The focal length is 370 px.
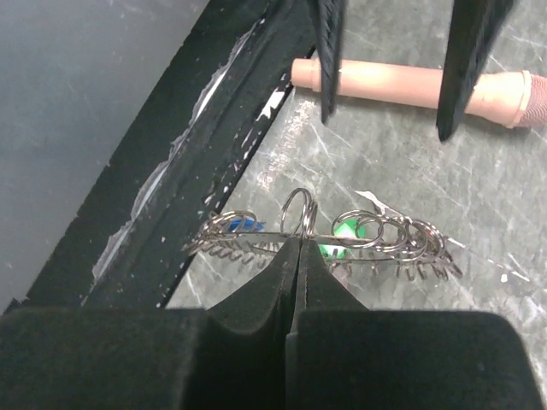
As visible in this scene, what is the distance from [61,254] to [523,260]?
423mm

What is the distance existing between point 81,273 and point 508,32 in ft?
1.545

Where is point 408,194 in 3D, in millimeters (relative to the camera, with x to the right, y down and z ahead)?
(125, -10, 332)

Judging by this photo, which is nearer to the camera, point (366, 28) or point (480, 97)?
point (480, 97)

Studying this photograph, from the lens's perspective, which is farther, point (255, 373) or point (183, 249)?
point (183, 249)

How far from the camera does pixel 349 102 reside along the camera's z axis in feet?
1.161

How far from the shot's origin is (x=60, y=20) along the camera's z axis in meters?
0.409

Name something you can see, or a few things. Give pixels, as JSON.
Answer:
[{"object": "small ring", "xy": [297, 207]}]

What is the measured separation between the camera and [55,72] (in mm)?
400

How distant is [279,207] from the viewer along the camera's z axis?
0.348 m

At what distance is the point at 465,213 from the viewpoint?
1.055 feet

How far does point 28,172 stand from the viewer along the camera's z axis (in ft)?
1.264

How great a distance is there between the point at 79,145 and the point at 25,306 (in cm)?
15.6

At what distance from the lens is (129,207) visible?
36.3 centimetres

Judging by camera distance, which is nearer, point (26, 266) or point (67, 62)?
point (26, 266)

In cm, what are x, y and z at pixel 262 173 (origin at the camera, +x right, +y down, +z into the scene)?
(-0.9, -3.0, 35.5)

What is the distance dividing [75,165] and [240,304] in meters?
0.352

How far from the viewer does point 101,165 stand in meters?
0.375
